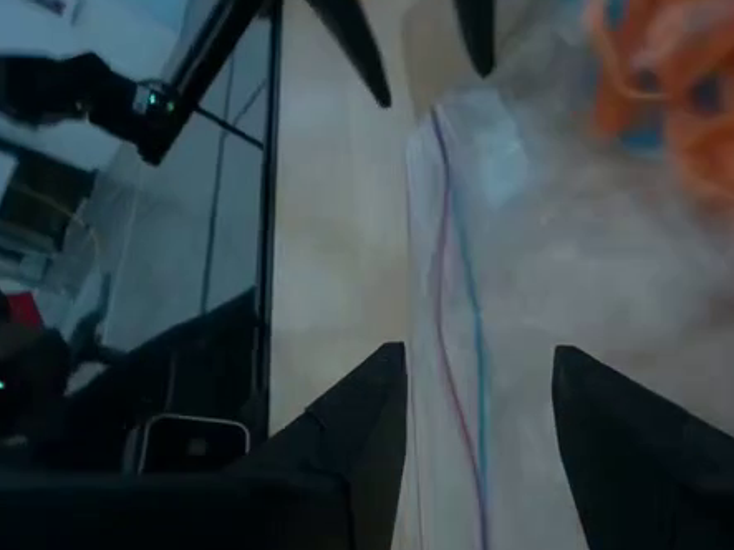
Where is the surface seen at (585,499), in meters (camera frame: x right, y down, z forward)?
(0.035, 0.036, 0.083)

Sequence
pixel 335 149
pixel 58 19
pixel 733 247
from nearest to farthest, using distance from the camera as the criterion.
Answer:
pixel 733 247
pixel 335 149
pixel 58 19

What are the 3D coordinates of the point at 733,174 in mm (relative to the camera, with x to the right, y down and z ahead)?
(77, -21, 106)

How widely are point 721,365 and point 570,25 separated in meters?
0.112

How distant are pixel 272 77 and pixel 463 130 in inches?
9.60

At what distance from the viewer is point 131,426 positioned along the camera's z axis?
228 millimetres

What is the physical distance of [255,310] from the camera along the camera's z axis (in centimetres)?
28.7

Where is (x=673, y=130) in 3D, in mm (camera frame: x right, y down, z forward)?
(73, -34, 120)

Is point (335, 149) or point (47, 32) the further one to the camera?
point (47, 32)

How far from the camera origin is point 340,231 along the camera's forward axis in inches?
9.28

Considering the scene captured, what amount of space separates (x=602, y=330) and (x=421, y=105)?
4.99 inches

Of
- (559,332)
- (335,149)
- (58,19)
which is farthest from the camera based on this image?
(58,19)

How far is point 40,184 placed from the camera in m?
4.393

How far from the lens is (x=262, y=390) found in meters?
0.256

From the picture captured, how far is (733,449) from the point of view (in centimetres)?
5.9

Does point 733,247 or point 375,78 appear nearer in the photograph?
point 733,247

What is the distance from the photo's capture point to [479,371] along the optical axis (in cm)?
14.9

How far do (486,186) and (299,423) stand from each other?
11.6cm

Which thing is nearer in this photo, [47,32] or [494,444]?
[494,444]

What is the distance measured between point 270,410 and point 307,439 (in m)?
0.181

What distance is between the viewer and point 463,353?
0.156 metres

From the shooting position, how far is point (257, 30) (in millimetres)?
468

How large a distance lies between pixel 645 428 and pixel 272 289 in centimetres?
22.7
